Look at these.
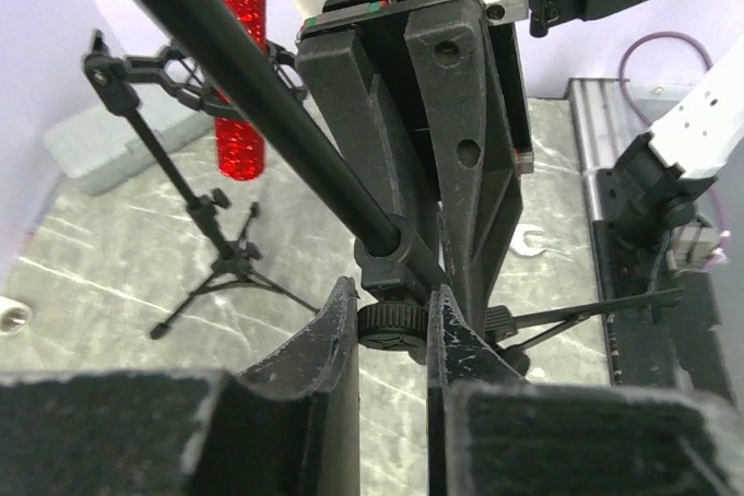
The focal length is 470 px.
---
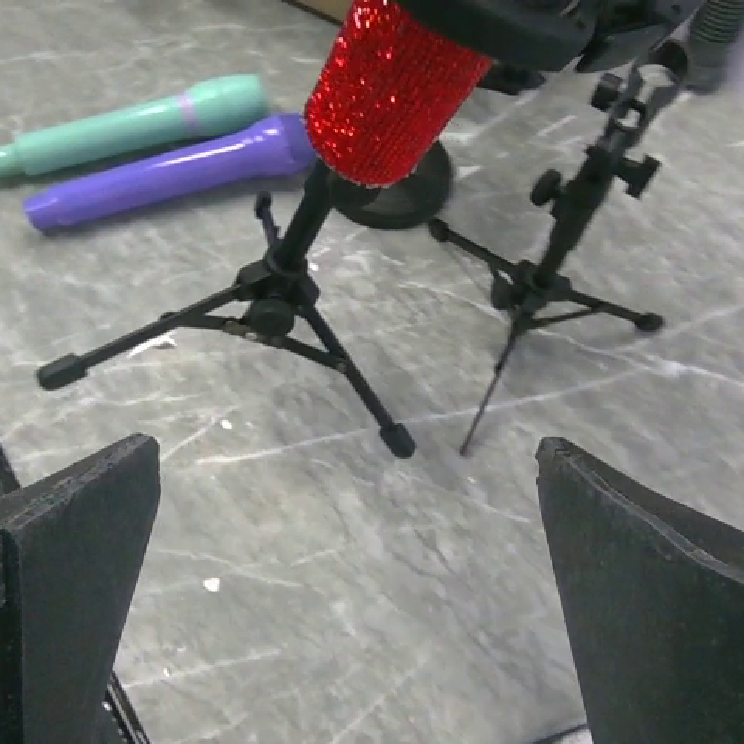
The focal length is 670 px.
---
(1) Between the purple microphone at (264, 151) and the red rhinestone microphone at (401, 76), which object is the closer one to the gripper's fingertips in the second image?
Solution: red rhinestone microphone
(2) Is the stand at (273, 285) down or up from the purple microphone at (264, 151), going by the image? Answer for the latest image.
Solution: down
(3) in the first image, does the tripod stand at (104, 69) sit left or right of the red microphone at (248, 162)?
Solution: left
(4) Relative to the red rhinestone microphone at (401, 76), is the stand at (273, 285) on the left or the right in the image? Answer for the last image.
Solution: left
